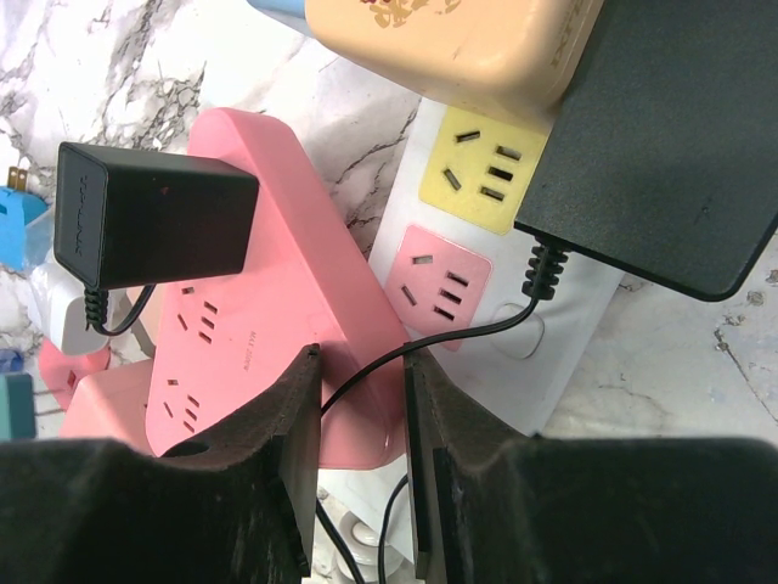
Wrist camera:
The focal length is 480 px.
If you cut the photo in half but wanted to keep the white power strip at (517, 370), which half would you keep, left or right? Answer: right
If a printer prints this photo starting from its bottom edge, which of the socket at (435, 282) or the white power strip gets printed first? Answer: the white power strip
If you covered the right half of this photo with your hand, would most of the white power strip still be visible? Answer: no
